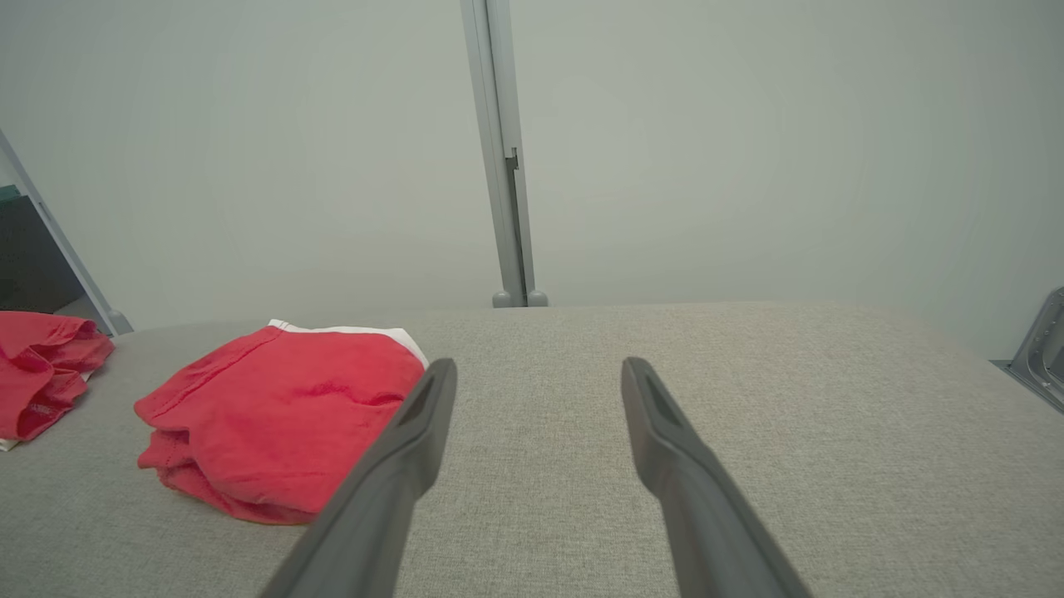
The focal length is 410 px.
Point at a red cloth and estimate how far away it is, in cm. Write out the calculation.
Position in the image: (268, 418)
Endpoints: (199, 497), (321, 332)
Size in the image = √((321 − 199)² + (497 − 332)²) = 205 px
True size ≈ 13.6 cm
Distance from the camera = focal length × true size ÷ size in the image = 410 × 13.6 ÷ 205 = 27.2 cm
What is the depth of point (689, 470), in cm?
7.4
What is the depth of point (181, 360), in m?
0.444
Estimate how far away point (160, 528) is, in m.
0.252
